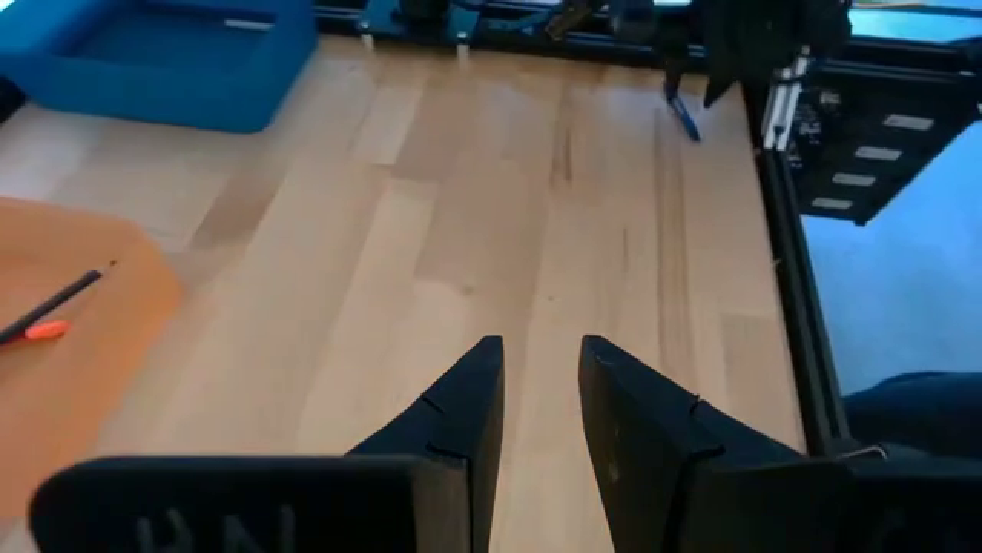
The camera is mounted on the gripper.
| tool tip to the orange bin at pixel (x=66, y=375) along axis | 15.9cm |
| the orange bin vertical misalignment, end effector frame | 9.7cm down |
| the orange bin left/right of gripper | left |
